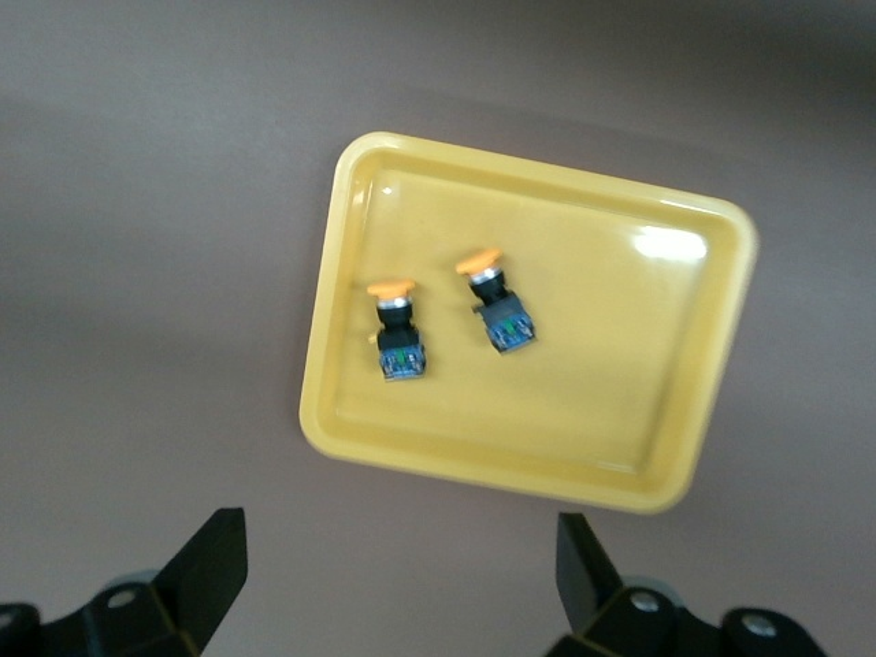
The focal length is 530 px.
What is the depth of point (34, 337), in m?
0.456
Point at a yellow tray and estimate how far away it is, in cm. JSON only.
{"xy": [627, 273], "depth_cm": 44.3}
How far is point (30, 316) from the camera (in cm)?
45.3
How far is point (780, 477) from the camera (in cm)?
47.2
